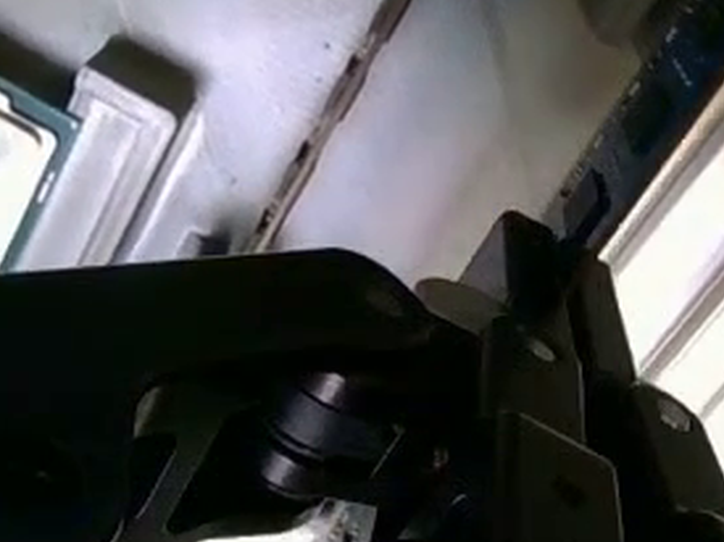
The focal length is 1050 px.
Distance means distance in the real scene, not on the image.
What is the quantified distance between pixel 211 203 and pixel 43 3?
0.044m

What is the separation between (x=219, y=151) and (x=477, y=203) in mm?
48

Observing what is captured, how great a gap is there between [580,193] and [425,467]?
56 mm

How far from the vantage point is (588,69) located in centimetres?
18.1

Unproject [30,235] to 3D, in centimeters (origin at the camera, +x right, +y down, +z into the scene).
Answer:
(-5.8, -0.6, 19.4)

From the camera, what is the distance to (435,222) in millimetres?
197

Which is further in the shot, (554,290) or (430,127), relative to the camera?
(430,127)

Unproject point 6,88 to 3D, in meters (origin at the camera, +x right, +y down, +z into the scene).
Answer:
(-0.058, -0.030, 0.183)

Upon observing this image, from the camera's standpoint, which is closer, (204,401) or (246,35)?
(204,401)

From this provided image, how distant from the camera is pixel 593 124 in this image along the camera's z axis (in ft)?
0.610

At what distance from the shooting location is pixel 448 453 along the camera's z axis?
4.18 inches

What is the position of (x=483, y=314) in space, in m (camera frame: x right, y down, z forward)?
(0.015, 0.005, 0.127)

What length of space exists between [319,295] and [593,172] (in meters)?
0.057

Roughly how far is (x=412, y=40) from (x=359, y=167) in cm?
2.5

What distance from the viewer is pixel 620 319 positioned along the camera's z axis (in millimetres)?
138

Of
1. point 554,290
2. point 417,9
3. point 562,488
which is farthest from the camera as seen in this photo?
point 417,9

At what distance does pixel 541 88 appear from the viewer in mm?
184

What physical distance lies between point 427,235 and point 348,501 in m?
0.097

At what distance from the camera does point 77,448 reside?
0.258 ft

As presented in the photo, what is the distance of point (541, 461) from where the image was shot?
90 millimetres

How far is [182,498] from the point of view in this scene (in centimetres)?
10.3

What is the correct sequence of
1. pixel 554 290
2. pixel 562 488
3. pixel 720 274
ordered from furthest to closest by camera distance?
pixel 720 274
pixel 554 290
pixel 562 488

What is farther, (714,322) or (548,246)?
(714,322)
